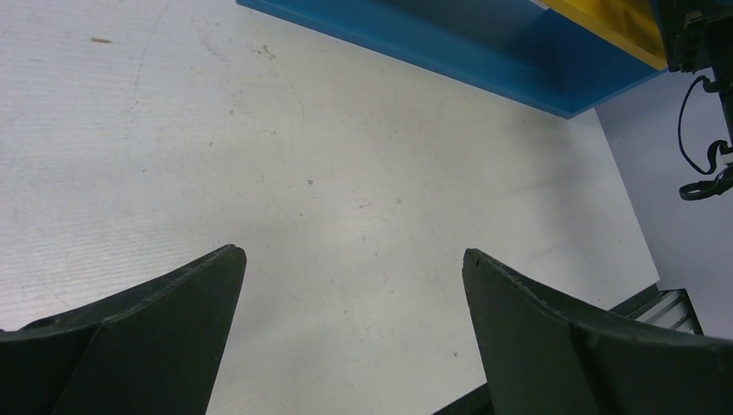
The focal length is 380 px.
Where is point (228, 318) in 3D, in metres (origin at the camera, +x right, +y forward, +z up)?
(-0.049, 0.135, -0.038)

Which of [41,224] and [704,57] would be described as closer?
[41,224]

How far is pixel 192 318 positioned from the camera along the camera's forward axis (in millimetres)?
106

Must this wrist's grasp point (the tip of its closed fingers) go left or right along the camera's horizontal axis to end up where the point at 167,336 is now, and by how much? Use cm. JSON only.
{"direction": "left", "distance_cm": 4.4}

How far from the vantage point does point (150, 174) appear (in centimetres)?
26.3

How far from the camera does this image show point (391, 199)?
367 millimetres

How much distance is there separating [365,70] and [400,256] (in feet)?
0.651

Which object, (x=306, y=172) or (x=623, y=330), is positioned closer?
(x=623, y=330)

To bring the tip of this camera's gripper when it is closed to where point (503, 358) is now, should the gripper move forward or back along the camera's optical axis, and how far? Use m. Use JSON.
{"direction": "back", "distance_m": 0.044}

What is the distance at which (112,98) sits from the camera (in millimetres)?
264

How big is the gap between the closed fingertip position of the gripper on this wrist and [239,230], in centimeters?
16.3

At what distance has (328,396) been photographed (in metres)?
0.285

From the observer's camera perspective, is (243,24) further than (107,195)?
Yes

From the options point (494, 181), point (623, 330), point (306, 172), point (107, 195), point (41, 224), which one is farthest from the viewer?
point (494, 181)

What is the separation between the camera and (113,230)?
0.798 feet

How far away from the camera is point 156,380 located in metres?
0.088

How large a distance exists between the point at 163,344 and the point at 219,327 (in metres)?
0.035

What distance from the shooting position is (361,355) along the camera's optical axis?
30.8 centimetres

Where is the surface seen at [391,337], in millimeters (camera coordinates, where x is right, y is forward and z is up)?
(23, 326, -109)

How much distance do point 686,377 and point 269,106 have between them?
32.5 centimetres

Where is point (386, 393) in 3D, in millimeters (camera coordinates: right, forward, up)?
(19, 310, -151)

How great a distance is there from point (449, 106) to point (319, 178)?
0.685 ft

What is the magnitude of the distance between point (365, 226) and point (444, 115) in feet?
0.608

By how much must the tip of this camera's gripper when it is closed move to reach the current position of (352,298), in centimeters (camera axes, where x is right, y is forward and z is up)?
(-0.5, 16.8, -5.6)

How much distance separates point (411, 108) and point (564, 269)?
287 millimetres

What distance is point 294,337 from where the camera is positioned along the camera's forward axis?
0.284m

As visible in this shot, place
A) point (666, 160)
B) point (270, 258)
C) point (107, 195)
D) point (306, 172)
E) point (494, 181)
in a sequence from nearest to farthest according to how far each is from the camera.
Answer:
point (107, 195)
point (270, 258)
point (306, 172)
point (494, 181)
point (666, 160)
